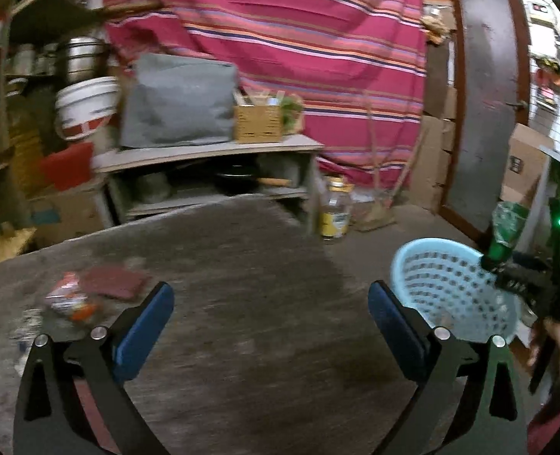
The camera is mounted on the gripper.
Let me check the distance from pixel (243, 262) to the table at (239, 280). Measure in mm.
36
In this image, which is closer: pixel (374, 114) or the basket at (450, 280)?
basket at (450, 280)
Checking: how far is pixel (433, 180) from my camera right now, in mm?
1456
